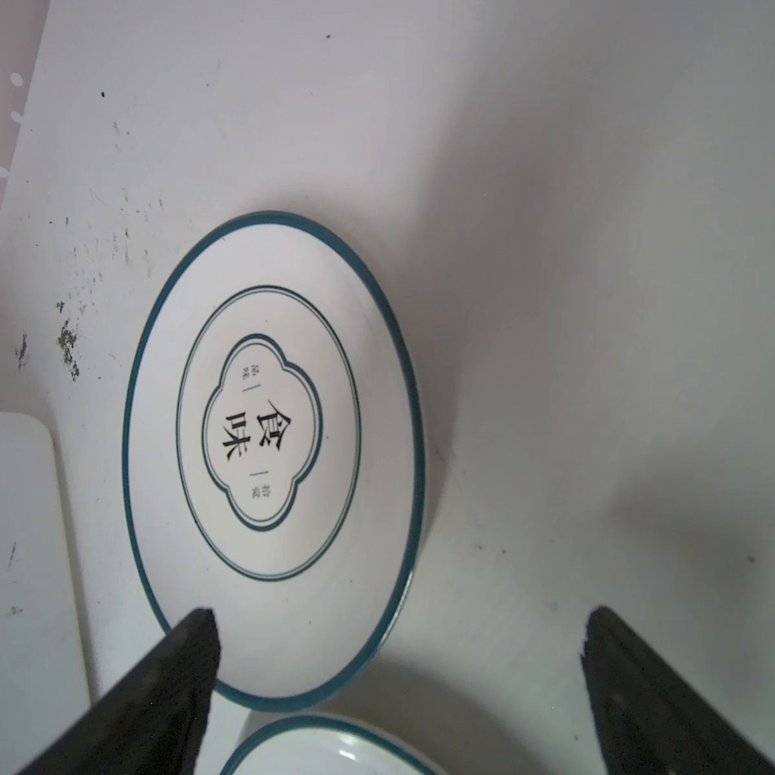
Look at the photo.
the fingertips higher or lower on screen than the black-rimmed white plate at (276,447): Lower.
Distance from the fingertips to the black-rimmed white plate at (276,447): 109 mm.
